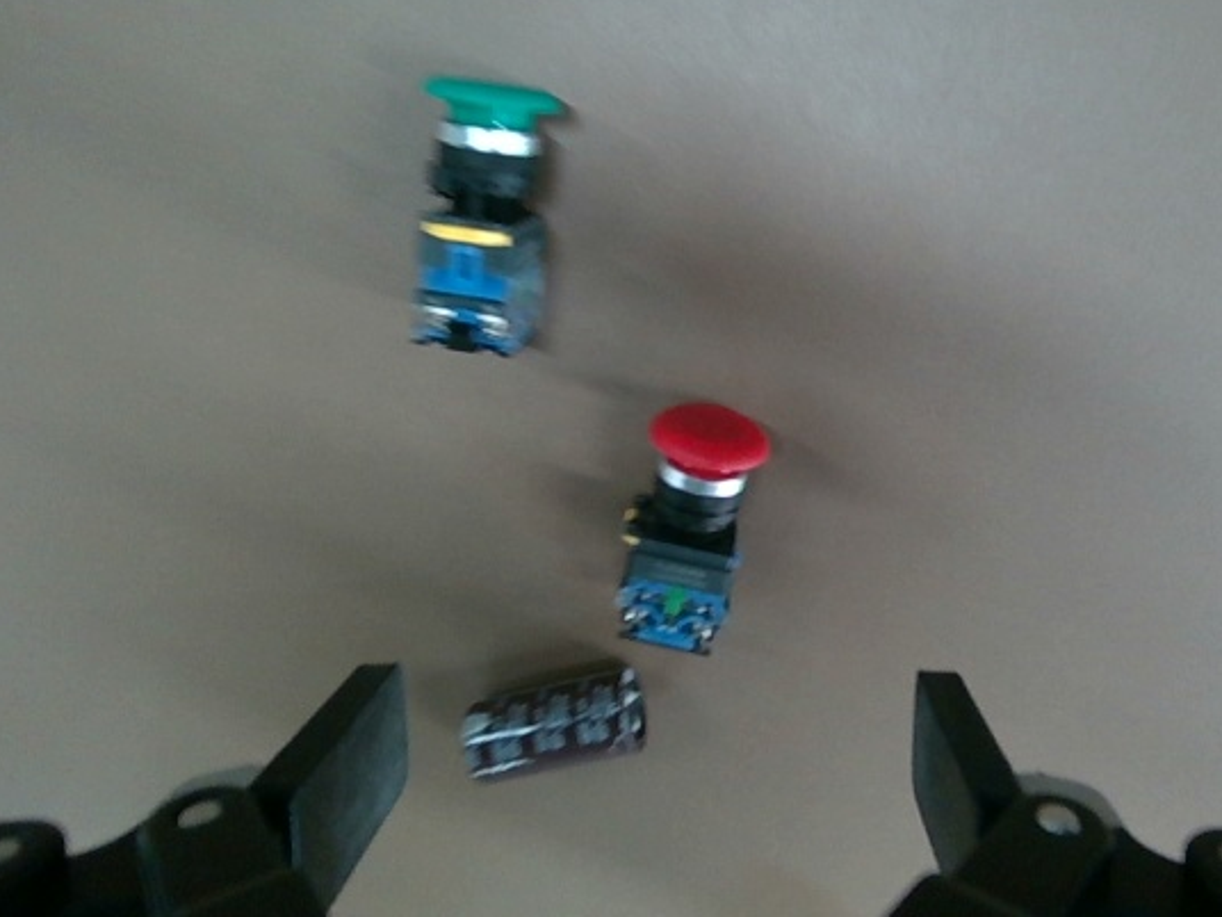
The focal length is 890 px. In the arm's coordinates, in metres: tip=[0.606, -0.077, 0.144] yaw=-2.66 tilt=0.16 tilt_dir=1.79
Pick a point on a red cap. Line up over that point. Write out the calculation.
Red cap: pixel (707, 439)
Where the gripper would land: (702, 469)
Gap right in the image ≈ 0.001 m
Gap up in the image ≈ 0.007 m
Image right, in the arm's axes = (cos(yaw), sin(yaw)) = (cos(-2.66), sin(-2.66)) = (-0.886, -0.463)
Image up, in the arm's axes = (-sin(yaw), cos(yaw)) = (0.463, -0.886)
Move = gap right × image right + gap up × image up = 0.001 × (-0.886, -0.463) + 0.007 × (0.463, -0.886) = (0.002, -0.007) m
Goal = tip + move = (0.606, -0.077) + (0.002, -0.007) = (0.608, -0.084) m
Distance to move = √(0.002² + (-0.007)²) = 0.007 m
Lined up before the move (within 0.02 m)? 0.007 < 0.02, so yes
